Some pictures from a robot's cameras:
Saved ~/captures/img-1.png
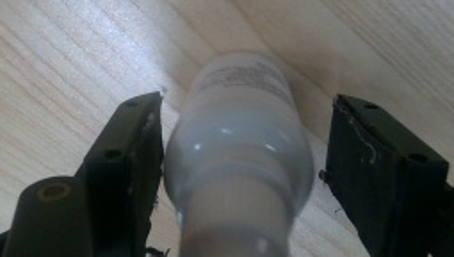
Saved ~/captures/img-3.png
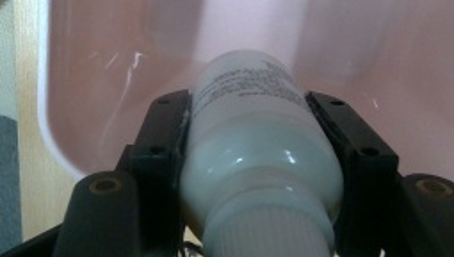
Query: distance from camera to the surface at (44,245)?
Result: The camera is 6.9 cm from the surface at (44,245).
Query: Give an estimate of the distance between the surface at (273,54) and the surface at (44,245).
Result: Around 18.6 cm.
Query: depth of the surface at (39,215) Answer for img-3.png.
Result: It's roughly 28.7 cm from the lens.
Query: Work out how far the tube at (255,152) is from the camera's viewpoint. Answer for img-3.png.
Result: It's roughly 7.3 cm from the lens.
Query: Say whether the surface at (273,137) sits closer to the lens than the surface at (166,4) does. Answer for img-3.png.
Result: Yes
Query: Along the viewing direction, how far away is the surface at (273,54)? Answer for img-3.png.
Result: 23.3 cm.
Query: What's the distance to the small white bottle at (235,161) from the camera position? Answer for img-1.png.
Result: Depth: 6.8 cm.
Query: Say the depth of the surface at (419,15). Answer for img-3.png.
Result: 21.2 cm or so.
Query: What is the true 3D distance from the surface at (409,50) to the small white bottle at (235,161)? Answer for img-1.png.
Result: That's roughly 7.7 cm.
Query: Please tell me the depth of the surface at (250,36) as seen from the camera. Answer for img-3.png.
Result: Looks like 22.7 cm.
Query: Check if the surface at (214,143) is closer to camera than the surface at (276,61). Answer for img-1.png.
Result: Yes
